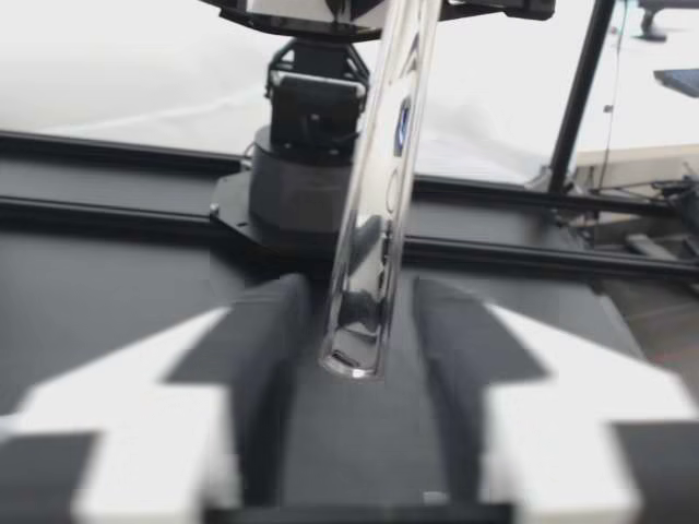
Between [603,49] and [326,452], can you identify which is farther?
[603,49]

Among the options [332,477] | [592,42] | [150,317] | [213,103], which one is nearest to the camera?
[332,477]

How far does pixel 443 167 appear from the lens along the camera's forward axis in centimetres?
98.3

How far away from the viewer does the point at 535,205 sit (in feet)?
2.94

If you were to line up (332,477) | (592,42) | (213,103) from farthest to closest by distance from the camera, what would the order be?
(213,103) > (592,42) > (332,477)

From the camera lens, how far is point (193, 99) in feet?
3.28

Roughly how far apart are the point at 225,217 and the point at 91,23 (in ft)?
1.35

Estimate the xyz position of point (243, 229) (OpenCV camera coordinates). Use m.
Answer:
(-0.128, -0.029, 0.698)

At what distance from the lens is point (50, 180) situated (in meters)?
0.80

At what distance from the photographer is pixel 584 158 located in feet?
3.36

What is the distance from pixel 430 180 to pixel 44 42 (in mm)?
547

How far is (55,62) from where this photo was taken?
3.087 feet

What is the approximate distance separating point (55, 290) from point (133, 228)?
0.13 metres

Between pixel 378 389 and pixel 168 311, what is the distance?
19.7 cm

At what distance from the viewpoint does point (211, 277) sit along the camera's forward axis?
0.66 meters

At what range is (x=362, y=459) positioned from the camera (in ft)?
1.57

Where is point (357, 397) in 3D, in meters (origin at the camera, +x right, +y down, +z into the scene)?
(-0.010, 0.107, 0.534)

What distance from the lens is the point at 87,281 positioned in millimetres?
629

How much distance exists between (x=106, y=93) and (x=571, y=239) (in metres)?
0.66

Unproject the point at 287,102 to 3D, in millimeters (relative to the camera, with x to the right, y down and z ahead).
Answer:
(-78, -146, 648)

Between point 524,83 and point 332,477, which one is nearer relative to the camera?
point 332,477

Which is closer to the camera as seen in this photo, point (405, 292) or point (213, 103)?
point (405, 292)
